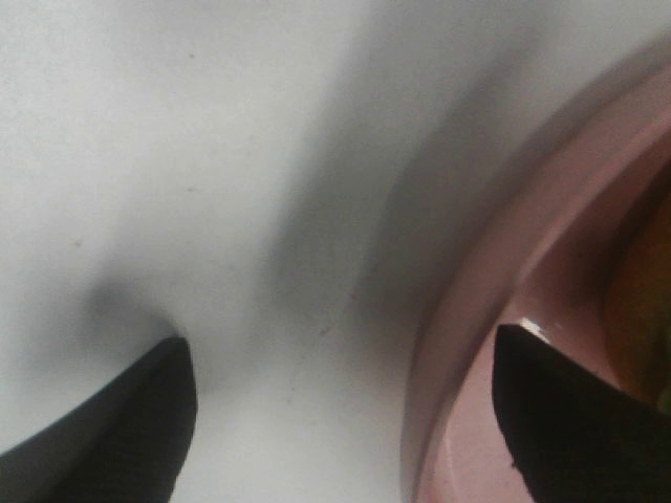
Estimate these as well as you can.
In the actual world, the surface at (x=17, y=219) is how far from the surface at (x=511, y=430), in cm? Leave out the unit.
10.8
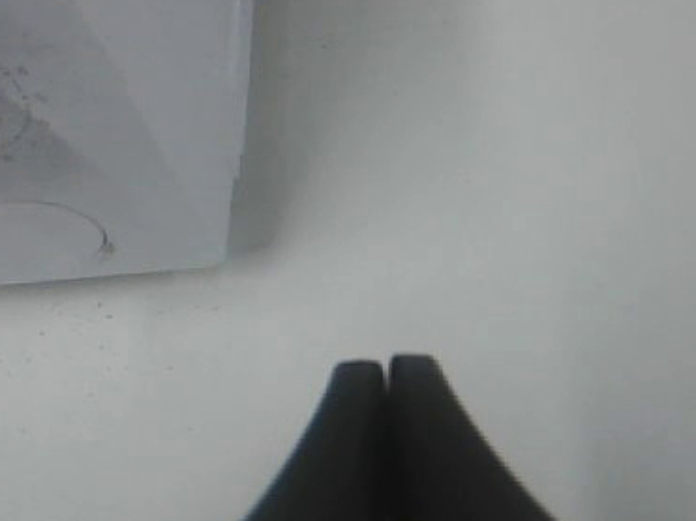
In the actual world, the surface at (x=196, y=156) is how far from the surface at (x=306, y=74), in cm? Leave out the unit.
8.8
